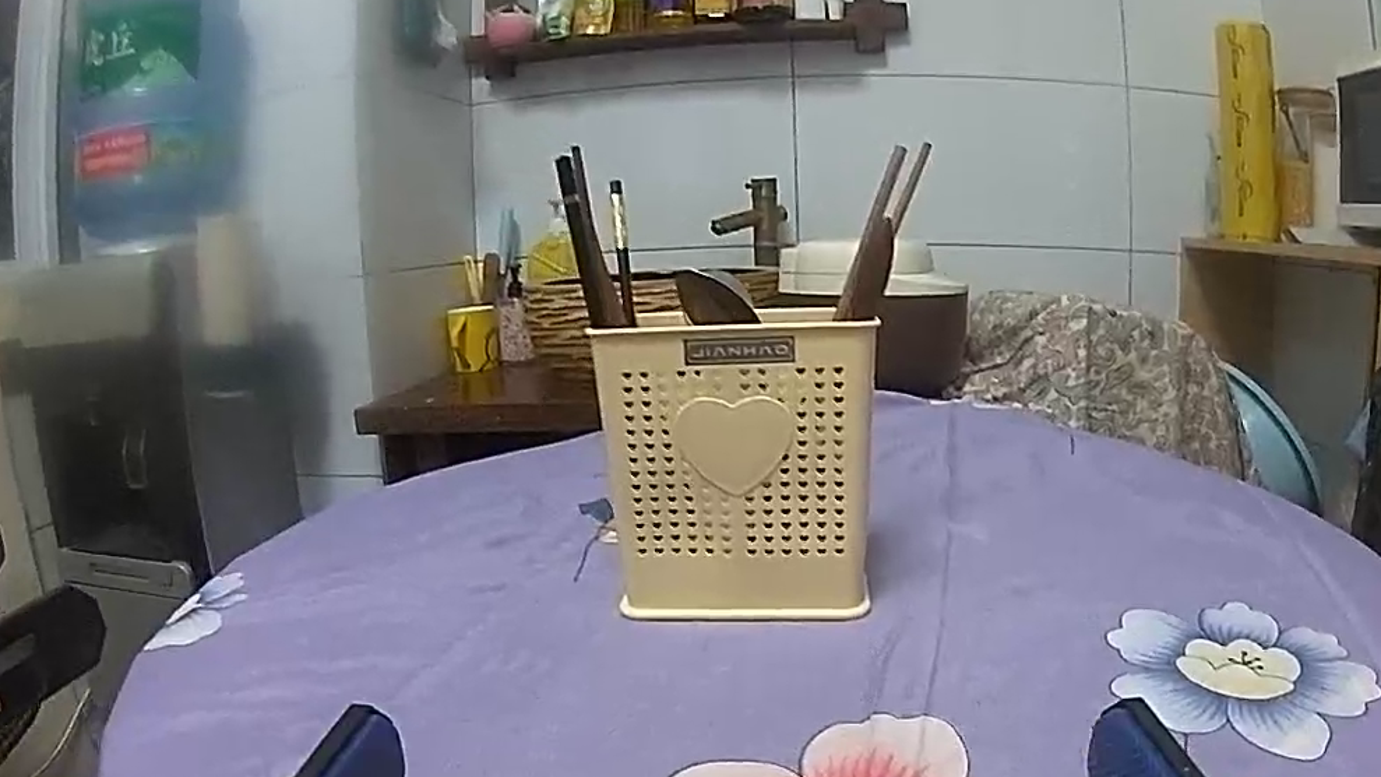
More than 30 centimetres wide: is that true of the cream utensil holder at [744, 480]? No.
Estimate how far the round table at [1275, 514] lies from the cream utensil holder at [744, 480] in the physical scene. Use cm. That's roughly 39.7 centimetres.
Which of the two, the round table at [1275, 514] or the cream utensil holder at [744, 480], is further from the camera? That's the round table.
